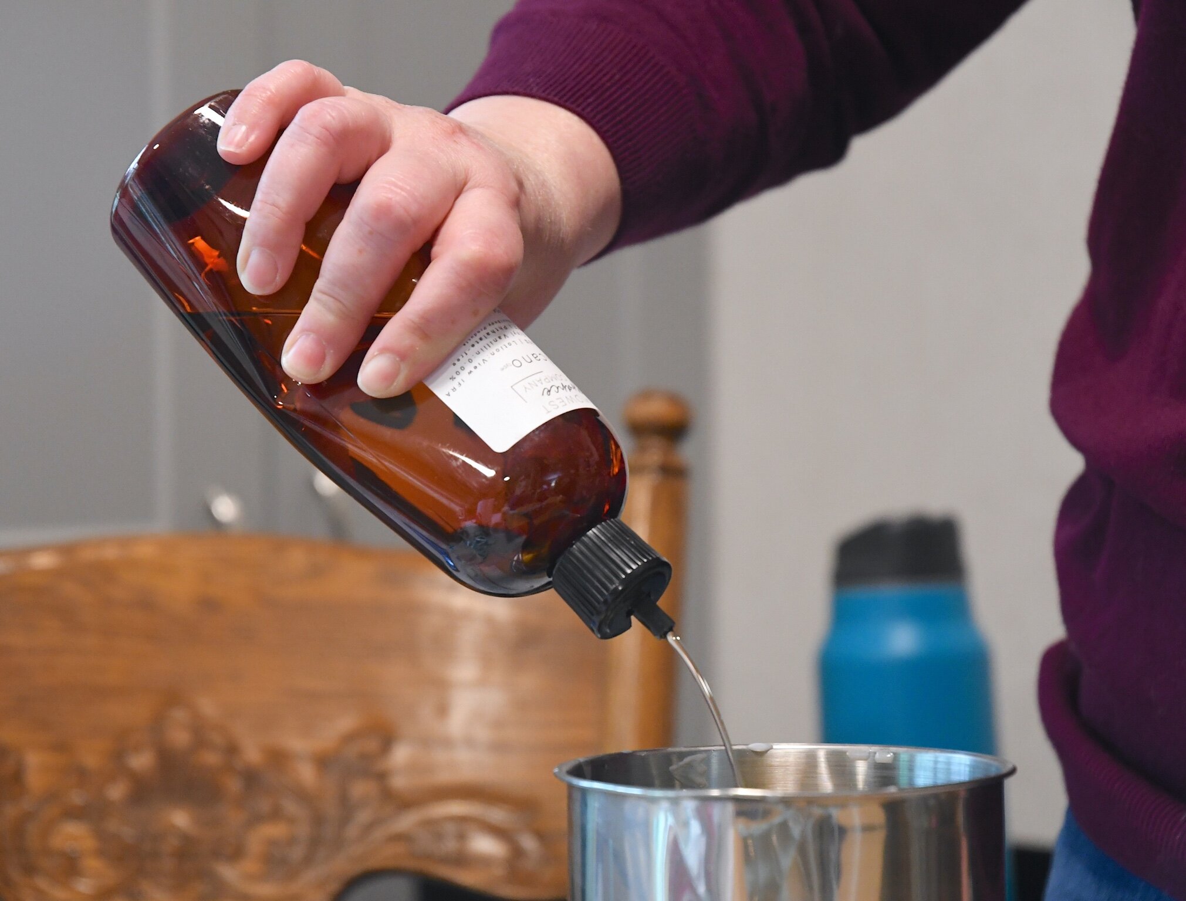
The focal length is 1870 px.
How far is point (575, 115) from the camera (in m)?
0.573
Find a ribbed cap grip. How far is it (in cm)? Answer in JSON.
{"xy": [613, 580], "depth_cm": 46.0}
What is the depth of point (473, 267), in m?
0.483
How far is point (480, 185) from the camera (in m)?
0.507
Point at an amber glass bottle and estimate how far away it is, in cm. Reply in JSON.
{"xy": [425, 442], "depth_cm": 49.2}
